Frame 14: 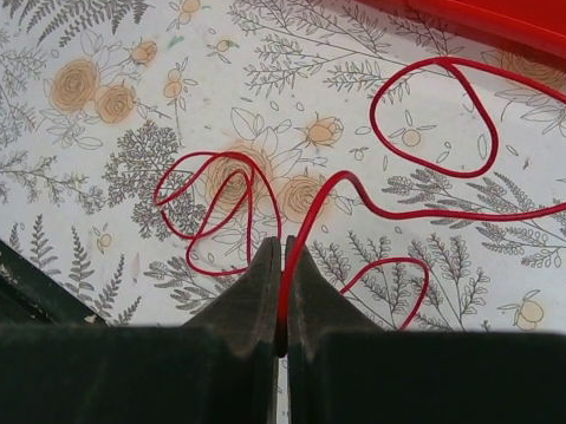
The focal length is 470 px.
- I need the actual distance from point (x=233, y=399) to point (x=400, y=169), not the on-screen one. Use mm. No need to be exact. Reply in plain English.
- It comes to 202 mm.
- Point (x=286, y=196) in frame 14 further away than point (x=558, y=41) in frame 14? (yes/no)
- yes
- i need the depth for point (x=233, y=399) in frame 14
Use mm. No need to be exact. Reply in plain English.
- Depth: 50 mm.
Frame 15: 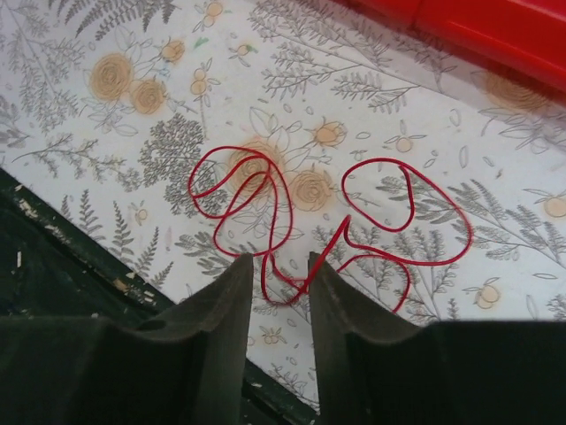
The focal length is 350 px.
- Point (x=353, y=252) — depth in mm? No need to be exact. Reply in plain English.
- It's about 215 mm away.
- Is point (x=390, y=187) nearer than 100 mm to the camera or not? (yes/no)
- no
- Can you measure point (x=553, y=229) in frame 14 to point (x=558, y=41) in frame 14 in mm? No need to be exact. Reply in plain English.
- Approximately 84 mm.
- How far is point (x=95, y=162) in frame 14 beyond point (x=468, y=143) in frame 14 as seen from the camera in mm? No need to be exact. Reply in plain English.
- Point (x=95, y=162) in frame 14 is 69 mm farther back.
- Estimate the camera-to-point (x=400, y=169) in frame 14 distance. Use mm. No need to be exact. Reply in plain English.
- Looks like 237 mm.
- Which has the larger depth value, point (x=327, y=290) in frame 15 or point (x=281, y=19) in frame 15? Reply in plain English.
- Point (x=281, y=19) in frame 15 is more distant.
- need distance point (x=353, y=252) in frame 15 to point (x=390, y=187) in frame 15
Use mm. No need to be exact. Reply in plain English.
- 46 mm or so.
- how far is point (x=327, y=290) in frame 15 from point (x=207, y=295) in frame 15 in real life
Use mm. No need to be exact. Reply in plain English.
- ~33 mm
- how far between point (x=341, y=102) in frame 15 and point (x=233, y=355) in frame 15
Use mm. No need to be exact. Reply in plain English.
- The distance is about 184 mm.
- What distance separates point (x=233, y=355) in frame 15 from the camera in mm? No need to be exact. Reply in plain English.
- Somewhere near 87 mm.
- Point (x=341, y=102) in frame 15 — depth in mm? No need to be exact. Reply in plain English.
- Somewhere near 226 mm.
